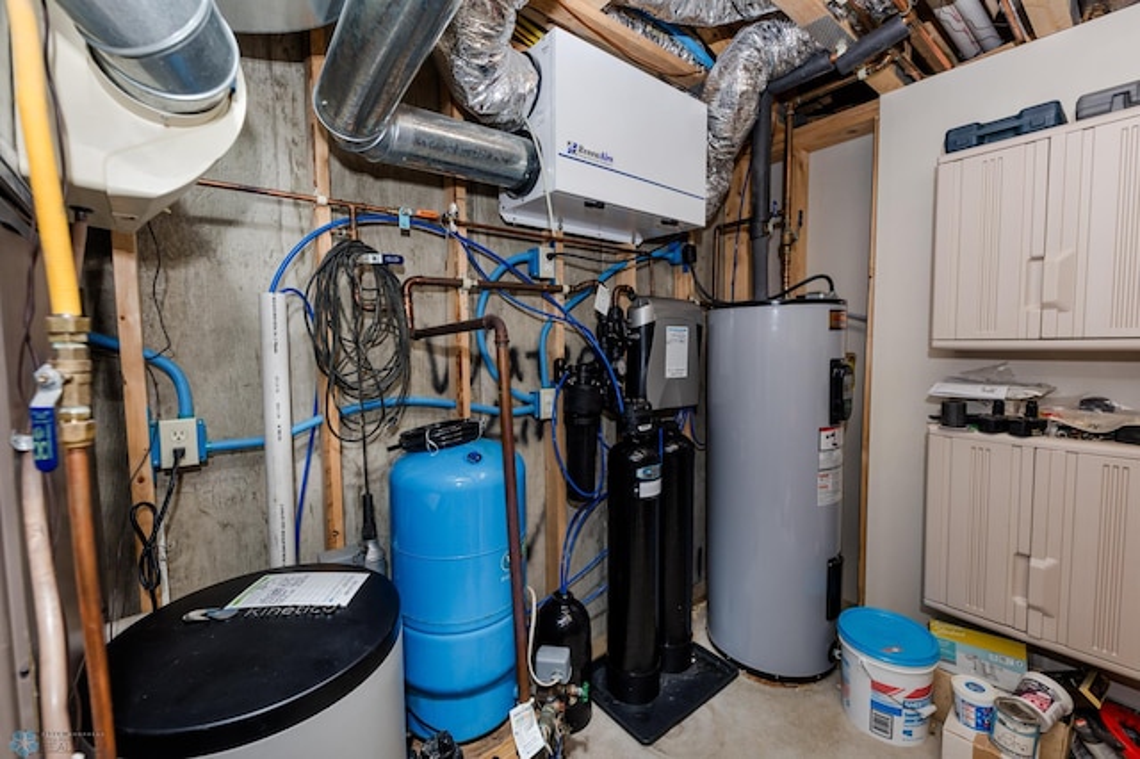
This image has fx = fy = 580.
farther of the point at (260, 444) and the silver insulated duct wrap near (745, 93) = The silver insulated duct wrap near (745, 93)
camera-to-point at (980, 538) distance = 165 centimeters
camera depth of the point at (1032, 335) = 157 centimeters
